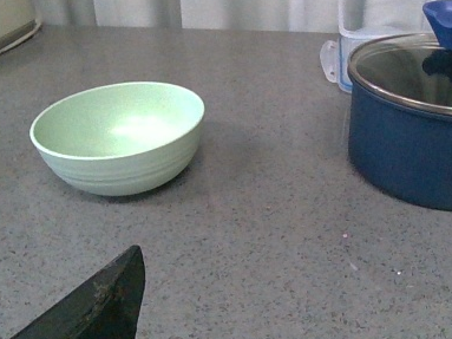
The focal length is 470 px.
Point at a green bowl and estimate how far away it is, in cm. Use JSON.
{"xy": [120, 136], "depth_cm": 44.2}
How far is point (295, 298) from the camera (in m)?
0.29
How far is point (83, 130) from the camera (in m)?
0.42
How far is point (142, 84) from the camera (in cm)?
43.8
